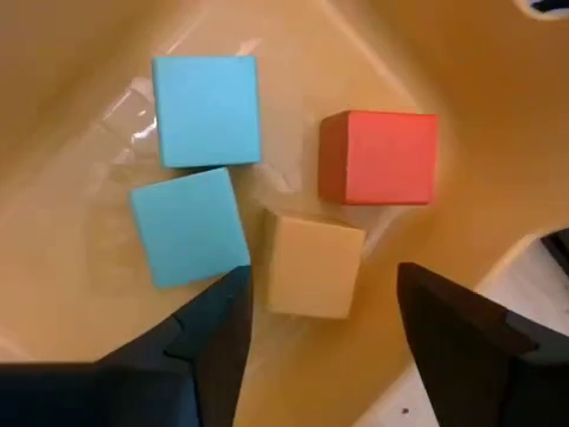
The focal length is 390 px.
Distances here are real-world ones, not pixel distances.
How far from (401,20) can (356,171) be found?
5.5 centimetres

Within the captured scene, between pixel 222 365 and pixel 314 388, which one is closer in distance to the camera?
pixel 222 365

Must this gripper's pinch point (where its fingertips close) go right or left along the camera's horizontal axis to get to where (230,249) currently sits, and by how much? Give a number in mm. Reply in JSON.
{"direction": "left", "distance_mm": 27}

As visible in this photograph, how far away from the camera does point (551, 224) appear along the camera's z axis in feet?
0.344

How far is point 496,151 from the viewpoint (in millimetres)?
127

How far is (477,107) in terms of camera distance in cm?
12.8

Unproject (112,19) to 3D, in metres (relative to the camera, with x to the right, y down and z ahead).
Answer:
(-0.049, -0.055, 0.109)

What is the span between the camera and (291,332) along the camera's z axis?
14.7cm

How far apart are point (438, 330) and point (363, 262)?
2.76 inches

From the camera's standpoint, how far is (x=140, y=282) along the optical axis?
13.7 cm

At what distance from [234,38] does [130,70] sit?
36 millimetres

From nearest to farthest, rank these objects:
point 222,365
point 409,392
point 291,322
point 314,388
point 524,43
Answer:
point 222,365 → point 524,43 → point 314,388 → point 291,322 → point 409,392

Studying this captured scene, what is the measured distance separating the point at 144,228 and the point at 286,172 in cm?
5.6

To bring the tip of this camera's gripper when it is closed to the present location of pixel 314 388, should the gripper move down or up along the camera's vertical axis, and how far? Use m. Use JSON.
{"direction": "down", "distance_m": 0.038}

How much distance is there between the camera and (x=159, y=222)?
10.8 cm

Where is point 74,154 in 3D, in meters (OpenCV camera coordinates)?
(-0.070, -0.020, 0.128)

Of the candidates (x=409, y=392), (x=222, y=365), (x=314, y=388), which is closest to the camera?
(x=222, y=365)

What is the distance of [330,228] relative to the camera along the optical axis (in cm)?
11.9

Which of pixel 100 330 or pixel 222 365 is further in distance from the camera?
pixel 100 330

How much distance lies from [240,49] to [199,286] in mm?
85

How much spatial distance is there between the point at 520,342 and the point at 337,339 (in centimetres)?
7.6

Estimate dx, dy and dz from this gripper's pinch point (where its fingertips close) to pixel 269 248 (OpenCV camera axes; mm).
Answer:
(-16, -8, 16)

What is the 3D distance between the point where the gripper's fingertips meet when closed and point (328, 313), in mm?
18

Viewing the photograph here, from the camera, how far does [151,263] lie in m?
0.109

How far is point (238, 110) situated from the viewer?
10.8 cm

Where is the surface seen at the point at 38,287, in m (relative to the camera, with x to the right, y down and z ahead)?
(-0.084, 0.025, 0.130)

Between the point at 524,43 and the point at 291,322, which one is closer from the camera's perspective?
the point at 524,43
